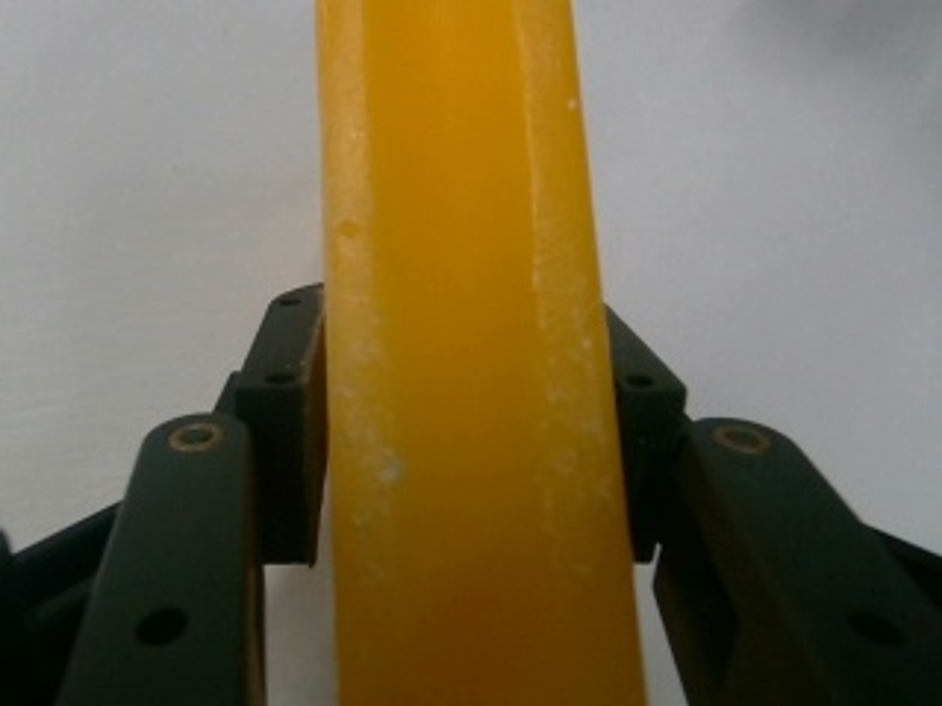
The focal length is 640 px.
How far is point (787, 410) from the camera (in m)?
0.134
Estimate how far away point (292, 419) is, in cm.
8.3
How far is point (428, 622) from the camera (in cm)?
6.8
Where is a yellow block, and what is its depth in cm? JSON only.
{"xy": [484, 598], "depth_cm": 6.8}
